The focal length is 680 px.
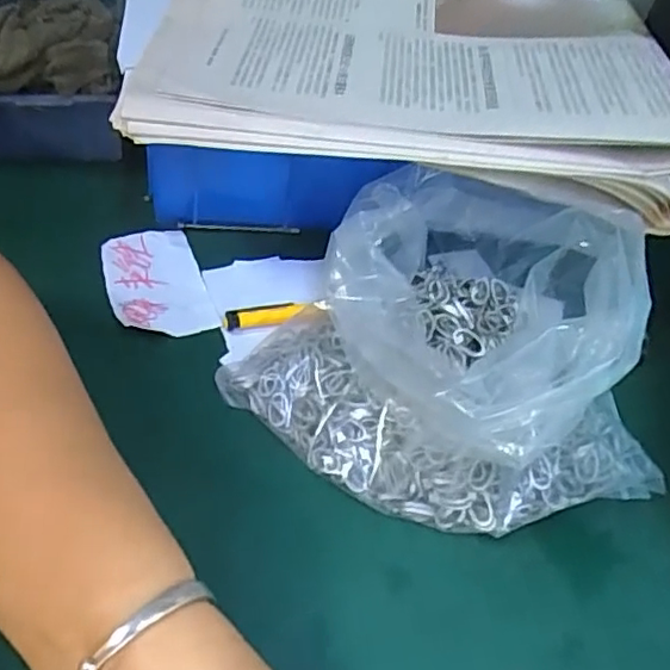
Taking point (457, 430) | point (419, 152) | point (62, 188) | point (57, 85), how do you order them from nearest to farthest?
1. point (457, 430)
2. point (419, 152)
3. point (57, 85)
4. point (62, 188)

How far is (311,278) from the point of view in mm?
392

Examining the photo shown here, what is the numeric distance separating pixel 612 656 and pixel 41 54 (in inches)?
16.03

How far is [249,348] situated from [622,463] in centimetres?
18.4

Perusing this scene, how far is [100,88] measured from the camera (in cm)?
39.2

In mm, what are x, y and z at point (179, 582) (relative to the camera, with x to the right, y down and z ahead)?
(-49, 76, 222)

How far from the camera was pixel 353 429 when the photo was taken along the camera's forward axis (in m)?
0.323

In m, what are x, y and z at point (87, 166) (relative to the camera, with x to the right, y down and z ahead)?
(-0.160, -0.109, 0.418)

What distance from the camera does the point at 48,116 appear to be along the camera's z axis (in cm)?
38.5

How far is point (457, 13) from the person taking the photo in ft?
1.341

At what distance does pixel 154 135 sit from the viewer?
1.009 ft

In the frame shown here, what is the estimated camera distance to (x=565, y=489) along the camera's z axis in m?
0.328

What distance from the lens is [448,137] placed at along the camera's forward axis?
1.032 feet

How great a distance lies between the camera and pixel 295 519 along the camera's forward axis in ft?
1.007

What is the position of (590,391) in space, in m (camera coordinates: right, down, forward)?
(0.095, 0.020, 0.276)

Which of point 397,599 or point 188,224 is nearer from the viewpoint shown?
point 397,599

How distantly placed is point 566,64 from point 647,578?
243 millimetres

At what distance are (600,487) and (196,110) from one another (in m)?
0.254

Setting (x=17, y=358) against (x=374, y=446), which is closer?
(x=17, y=358)

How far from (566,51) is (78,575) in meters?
0.337

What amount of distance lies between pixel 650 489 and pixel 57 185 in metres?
0.374

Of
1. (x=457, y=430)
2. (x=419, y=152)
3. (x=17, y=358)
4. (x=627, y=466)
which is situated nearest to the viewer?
(x=17, y=358)

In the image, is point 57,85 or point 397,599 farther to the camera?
point 57,85
